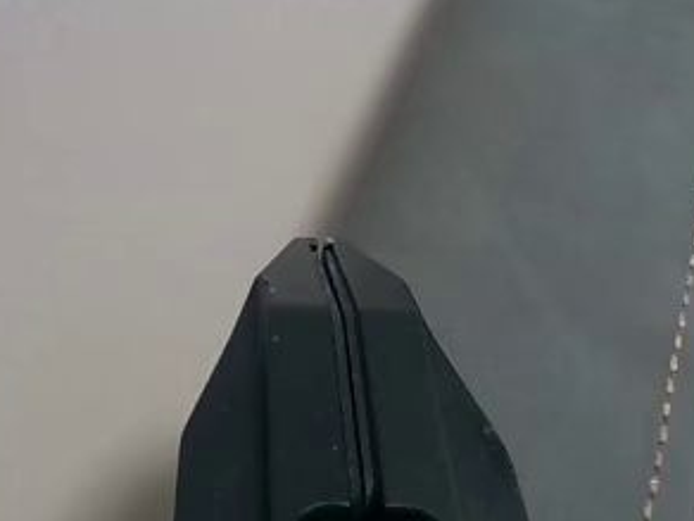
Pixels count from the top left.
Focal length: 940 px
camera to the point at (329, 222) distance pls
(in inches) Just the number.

7

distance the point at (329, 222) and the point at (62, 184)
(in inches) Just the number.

2

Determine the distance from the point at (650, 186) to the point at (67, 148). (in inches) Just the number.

4

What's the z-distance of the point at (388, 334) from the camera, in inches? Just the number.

4

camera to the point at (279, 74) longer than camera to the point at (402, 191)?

Yes

